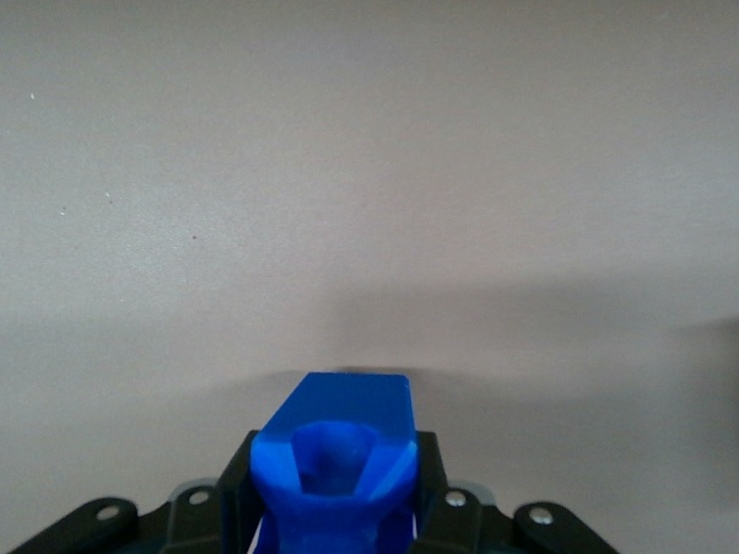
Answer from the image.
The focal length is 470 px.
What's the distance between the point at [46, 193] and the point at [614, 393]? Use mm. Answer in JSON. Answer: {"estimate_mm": 301}
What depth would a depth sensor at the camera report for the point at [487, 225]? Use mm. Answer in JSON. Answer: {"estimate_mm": 230}
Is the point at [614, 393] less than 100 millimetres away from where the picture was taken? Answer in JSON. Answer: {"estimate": false}
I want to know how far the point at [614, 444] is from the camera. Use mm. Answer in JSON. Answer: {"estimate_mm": 231}
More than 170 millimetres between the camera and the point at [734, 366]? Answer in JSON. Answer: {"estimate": true}
